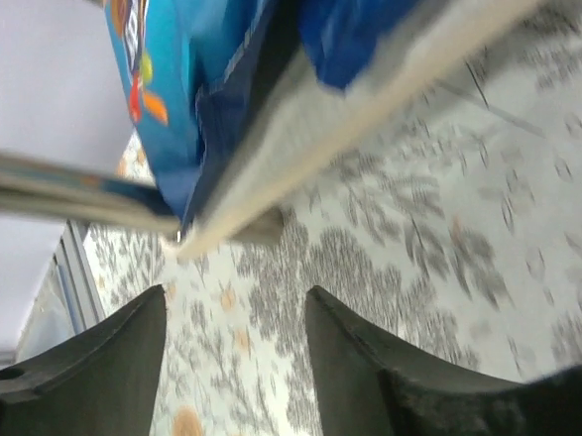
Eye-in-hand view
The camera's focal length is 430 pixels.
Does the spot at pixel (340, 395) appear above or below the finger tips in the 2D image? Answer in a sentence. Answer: The spot at pixel (340, 395) appears below the finger tips in the 2D image.
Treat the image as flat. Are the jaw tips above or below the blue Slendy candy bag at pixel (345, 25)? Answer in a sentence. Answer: The jaw tips appear below the blue Slendy candy bag at pixel (345, 25) in the image.
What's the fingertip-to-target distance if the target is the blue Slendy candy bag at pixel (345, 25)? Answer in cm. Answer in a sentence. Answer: Right now, the blue Slendy candy bag at pixel (345, 25) is 8.9 centimeters from the gripper tips.
